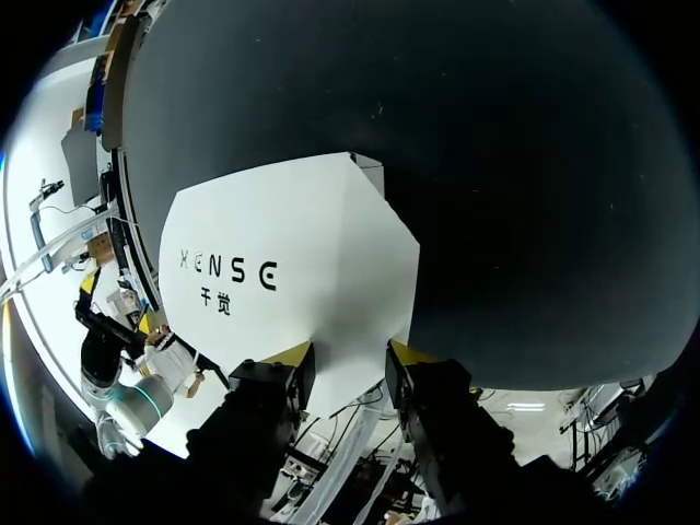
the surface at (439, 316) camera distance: 6.0 inches
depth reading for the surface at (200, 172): 8.2 inches
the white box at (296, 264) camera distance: 4.5 inches
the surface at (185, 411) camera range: 74.8 inches
